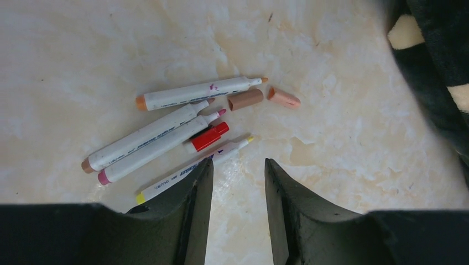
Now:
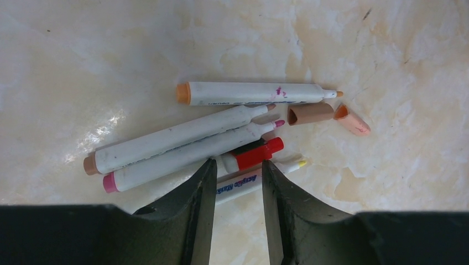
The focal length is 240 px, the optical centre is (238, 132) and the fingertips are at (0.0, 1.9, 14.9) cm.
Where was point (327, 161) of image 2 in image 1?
[274, 134]
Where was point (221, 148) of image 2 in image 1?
[179, 138]
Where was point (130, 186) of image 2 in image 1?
[118, 177]
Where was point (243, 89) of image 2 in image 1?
[184, 91]
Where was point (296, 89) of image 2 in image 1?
[226, 83]
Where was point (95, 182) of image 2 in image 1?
[93, 179]
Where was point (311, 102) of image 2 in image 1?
[243, 90]
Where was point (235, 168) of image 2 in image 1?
[194, 151]
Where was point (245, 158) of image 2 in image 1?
[199, 142]
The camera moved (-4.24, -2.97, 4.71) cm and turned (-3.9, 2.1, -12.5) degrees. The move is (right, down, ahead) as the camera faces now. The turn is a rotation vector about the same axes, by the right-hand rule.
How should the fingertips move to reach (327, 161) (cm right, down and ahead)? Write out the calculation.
Match in image 1: (274, 134)
Lens distortion: small
With the camera's turn undone = (274, 134) rotated by (3.9, -2.1, 12.5) degrees = (266, 125)
Disparity in x = 266 - 327 = -61 px
Pixels from centre = 266 - 238 = 28 px
Depth = (focal length · move right - pixels from centre · move ahead) / disparity = (240 · (-4.24) - 28 · 4.71) / (-61) = (-1017.6 - 131.88) / (-61) = -1149.48 / (-61) = 18.8 cm
Right of the camera = (x - centre x) · depth / focal length = (327 - 238) · 18.8 / 240 = 7.0 cm
Down from the camera = (y - centre y) · depth / focal length = (161 - 132) · 18.8 / 240 = 2.3 cm
Offset = (right, down, depth) - fingertips = (7.0, 2.3, 18.8) - (0.0, 1.9, 14.9) = (7.0, 0.4, 3.9) cm
Would the fingertips close on that exact spot? no
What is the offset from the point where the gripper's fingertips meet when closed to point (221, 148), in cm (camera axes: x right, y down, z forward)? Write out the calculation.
Match in image 1: (179, 138)
Lens distortion: small
With the camera's turn undone = (179, 138) rotated by (3.9, -2.1, 12.5) degrees = (171, 108)
Disparity in x = 171 - 221 = -50 px
Pixels from centre = 171 - 238 = -67 px
Depth = (focal length · move right - pixels from centre · move ahead) / disparity = (240 · (-4.24) - (-67) · 4.71) / (-50) = (-1017.6 - (-315.57)) / (-50) = -702.03 / (-50) = 14.0 cm
Right of the camera = (x - centre x) · depth / focal length = (221 - 238) · 14.0 / 240 = -1.0 cm
Down from the camera = (y - centre y) · depth / focal length = (148 - 132) · 14.0 / 240 = 0.9 cm
Offset = (right, down, depth) - fingertips = (-1.0, 0.9, 14.0) - (0.0, 1.9, 14.9) = (-1.0, -1.0, -0.9) cm
Would the fingertips close on that exact spot? maybe
